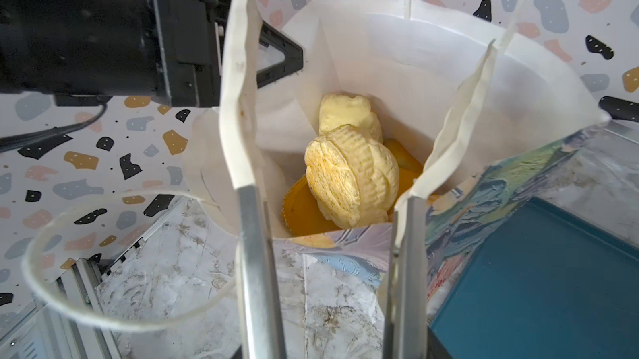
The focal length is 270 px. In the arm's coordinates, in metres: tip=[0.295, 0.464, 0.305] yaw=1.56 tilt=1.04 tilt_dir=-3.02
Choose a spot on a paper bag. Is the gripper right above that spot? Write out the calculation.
Paper bag: at (377, 50)
Going straight down, the gripper lands at: (387, 356)
Offset right in the image ≈ 0.026 m (measured parallel to the ground, though from here the point appears left of the landing spot)
Offset up in the image ≈ 0.200 m
Image right, in the arm's axes = (cos(yaw), sin(yaw)) = (cos(1.56), sin(1.56)) = (0.011, 1.000)
Image up, in the arm's axes = (-sin(yaw), cos(yaw)) = (-1.000, 0.011)
Move = offset right · image right + offset up · image up = 0.026 · (0.011, 1.000) + 0.200 · (-1.000, 0.011) = (-0.200, 0.028) m
Target = tip + move = (0.295, 0.464) + (-0.200, 0.028) = (0.095, 0.492) m
Distance to move = √((-0.200)² + 0.028²) = 0.202 m
Lined up (within 0.02 m)? 0.202 ≥ 0.02, so no
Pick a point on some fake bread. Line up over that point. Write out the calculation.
Fake bread: at (351, 179)
Going straight down, the gripper lands at: (387, 356)
Offset right in the image ≈ -0.003 m
Offset up in the image ≈ 0.102 m
Image right, in the arm's axes = (cos(yaw), sin(yaw)) = (cos(1.56), sin(1.56)) = (0.011, 1.000)
Image up, in the arm's axes = (-sin(yaw), cos(yaw)) = (-1.000, 0.011)
Move = offset right · image right + offset up · image up = -0.003 · (0.011, 1.000) + 0.102 · (-1.000, 0.011) = (-0.102, -0.002) m
Target = tip + move = (0.295, 0.464) + (-0.102, -0.002) = (0.193, 0.462) m
Distance to move = √((-0.102)² + (-0.002)²) = 0.102 m
Already lined up (within 0.02 m)? 0.102 ≥ 0.02, so no
